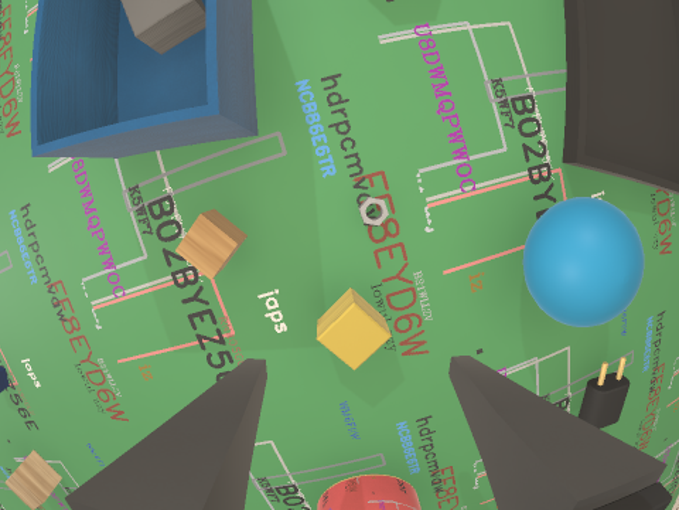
Project the fingertip-to-tray at (631, 91) vector onto the approach axis: how long is it? Use a full sentence. Answer: Looking down the gripper's axis, the fingertips are behind the tray at (631, 91) by 8.5 centimeters.
Project the fingertip-to-nut vector onto the approach axis: how long is it? Use a full sentence. Answer: Looking down the gripper's axis, the fingertips are behind the nut by 7.7 centimeters.
Project the fingertip-to-bin at (137, 81) vector onto the approach axis: how long is it? Use a full sentence. Answer: Looking down the gripper's axis, the fingertips are behind the bin at (137, 81) by 8.3 centimeters.
